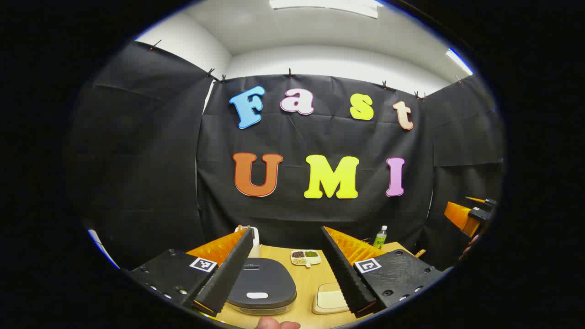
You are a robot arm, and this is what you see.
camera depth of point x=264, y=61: 97.3cm
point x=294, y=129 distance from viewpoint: 88.1cm
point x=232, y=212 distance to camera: 82.9cm
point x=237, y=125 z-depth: 90.9cm
